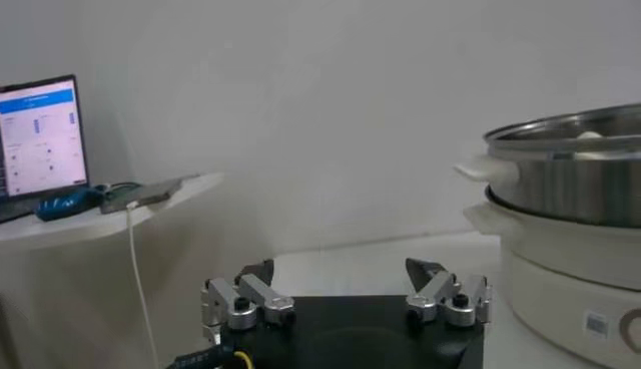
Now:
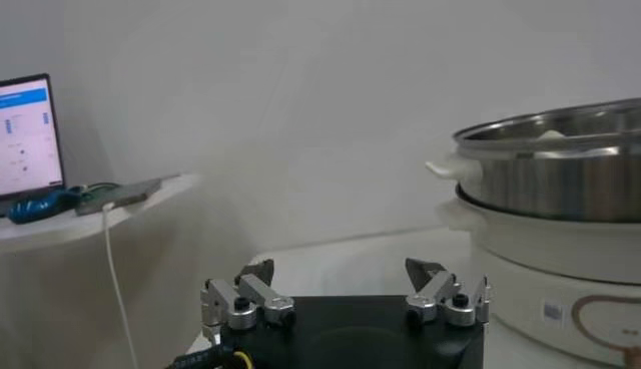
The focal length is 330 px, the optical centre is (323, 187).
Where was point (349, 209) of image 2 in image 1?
[369, 210]
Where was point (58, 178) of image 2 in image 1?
[82, 177]
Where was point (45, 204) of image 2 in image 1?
[71, 201]
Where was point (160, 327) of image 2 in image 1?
[179, 325]
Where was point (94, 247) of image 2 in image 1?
[118, 244]
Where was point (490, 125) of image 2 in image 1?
[524, 126]
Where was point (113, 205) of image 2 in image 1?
[137, 203]
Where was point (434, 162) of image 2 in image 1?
[464, 164]
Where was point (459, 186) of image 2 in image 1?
[489, 188]
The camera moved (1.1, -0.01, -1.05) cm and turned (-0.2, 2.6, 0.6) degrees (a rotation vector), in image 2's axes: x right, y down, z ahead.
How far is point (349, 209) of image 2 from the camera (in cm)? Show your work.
Same point in image 1: (369, 210)
Lens distortion: small
Without the rotation = (369, 210) rotated by (0.2, -2.6, -0.6) degrees = (354, 208)
Shift in x = 354 − 349 = 5 px, too small to triangulate
Depth by eye ≈ 72.8 cm
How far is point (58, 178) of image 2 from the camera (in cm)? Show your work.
Same point in image 1: (82, 177)
Lens distortion: small
Without the rotation = (82, 177) rotated by (0.2, -2.6, -0.6) degrees = (58, 178)
Shift in x = 58 − 58 = 0 px, too small to triangulate
Depth by eye ≈ 63.9 cm
